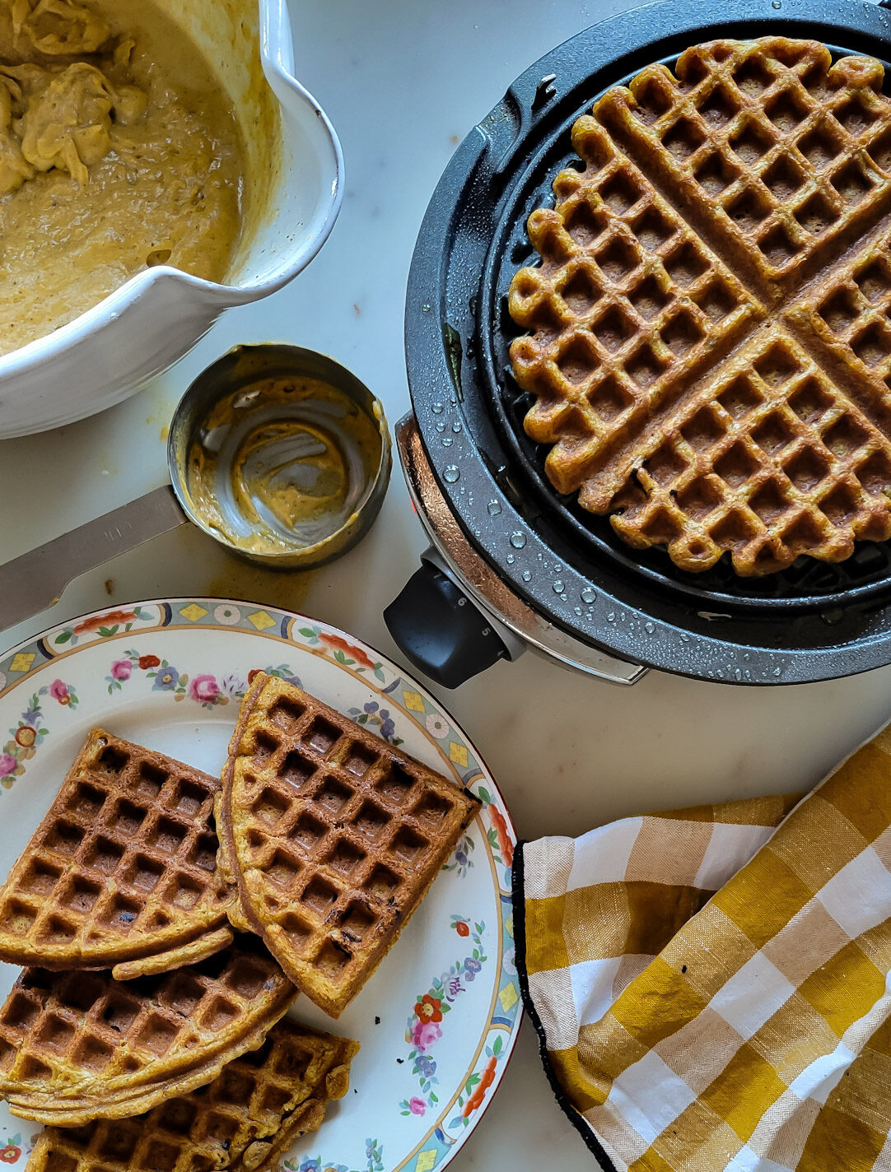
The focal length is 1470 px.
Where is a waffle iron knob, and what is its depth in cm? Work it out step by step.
Location: (443, 628)
Opposite edges: (404, 585), (482, 671)
Apparent size = sqrt((482 - 404)^2 + (671 - 585)^2) = 116 px
Physical size: about 4.0 cm
Depth = focal length * physical size / apparent size = 1470 * 4.0 / 116 = 50.7 cm
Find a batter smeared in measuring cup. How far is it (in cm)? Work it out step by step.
Location: (284, 463)
Opposite edges: (193, 503), (378, 420)
Apparent size = sqrt((378 - 193)^2 + (503 - 420)^2) = 203 px
Physical size: about 7.9 cm
Depth = focal length * physical size / apparent size = 1470 * 7.9 / 203 = 57.2 cm
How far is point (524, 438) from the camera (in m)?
0.48
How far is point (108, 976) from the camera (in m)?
0.56
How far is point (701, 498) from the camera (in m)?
0.48
